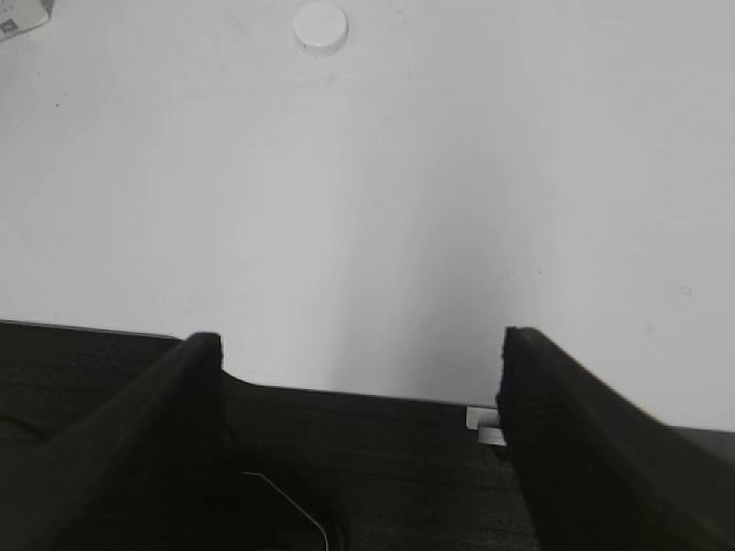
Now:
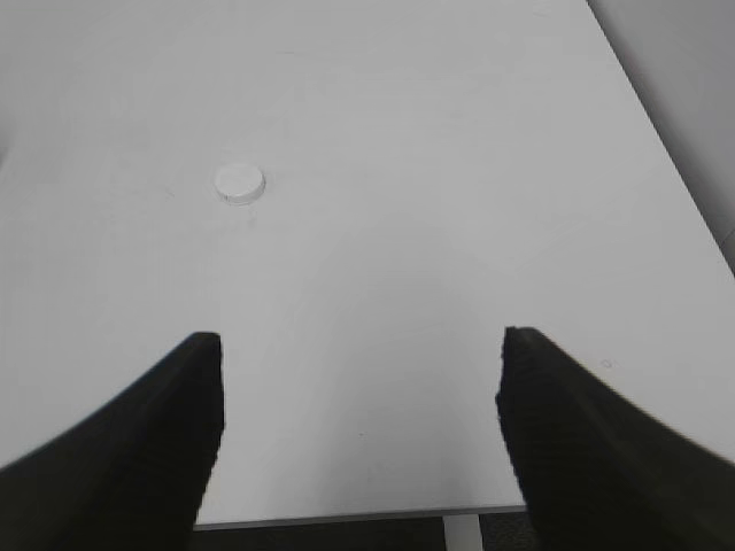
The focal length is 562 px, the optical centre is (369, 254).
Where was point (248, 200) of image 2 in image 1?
[328, 52]
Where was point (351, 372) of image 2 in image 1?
[419, 263]
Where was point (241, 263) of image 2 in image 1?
[317, 128]
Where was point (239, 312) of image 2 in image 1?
[311, 184]
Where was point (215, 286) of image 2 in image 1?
[288, 151]
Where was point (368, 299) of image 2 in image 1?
[445, 186]
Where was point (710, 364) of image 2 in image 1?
out of view
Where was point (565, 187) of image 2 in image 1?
[692, 77]
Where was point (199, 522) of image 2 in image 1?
[266, 383]
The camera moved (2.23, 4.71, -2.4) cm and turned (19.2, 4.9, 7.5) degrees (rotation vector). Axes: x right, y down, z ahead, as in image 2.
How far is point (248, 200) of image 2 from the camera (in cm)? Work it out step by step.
Match in image 1: (328, 52)
Lens distortion: small
Corrected for the turn = (328, 52) rotated by (-19.2, -4.9, -7.5) degrees = (270, 257)
Disparity in y = 257 - 200 = 57 px
Pixels from centre = 257 - 254 = 3 px
Depth = (focal length · move down - pixels from centre · move ahead) / disparity = (562 · 4.71 - 3 · (-2.4)) / 57 = (2647.02 - (-7.2)) / 57 = 2654.22 / 57 = 46.6 cm
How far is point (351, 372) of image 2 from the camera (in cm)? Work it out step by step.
Match in image 1: (419, 263)
Lens distortion: small
Corrected for the turn = (419, 263) rotated by (-19.2, -4.9, -7.5) degrees = (386, 455)
Disparity in y = 455 - 372 = 83 px
Pixels from centre = 455 - 254 = 201 px
Depth = (focal length · move down - pixels from centre · move ahead) / disparity = (562 · 4.71 - 201 · (-2.4)) / 83 = (2647.02 - (-482.4)) / 83 = 3129.42 / 83 = 37.7 cm
